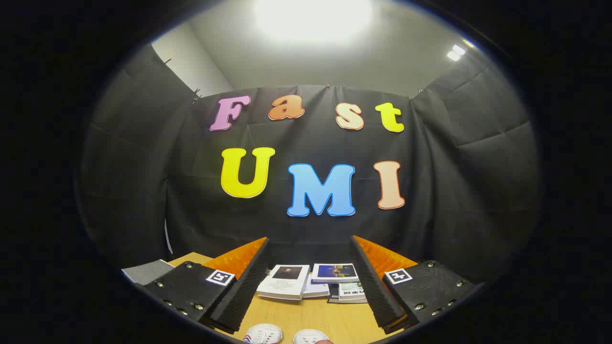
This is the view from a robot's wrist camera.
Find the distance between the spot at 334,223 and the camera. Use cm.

77.0 cm

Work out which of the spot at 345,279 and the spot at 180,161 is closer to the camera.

the spot at 345,279

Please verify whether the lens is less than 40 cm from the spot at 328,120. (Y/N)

N

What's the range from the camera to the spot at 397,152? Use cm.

84.8 cm

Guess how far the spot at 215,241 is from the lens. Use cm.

73.8 cm

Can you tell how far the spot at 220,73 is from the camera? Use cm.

150.4 cm

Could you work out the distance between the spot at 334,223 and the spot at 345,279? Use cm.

35.0 cm

